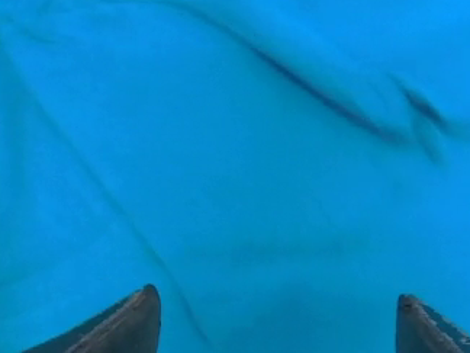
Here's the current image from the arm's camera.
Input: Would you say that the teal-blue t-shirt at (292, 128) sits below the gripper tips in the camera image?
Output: No.
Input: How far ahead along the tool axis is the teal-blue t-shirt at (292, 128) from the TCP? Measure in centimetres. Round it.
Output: About 16 centimetres along the axis.
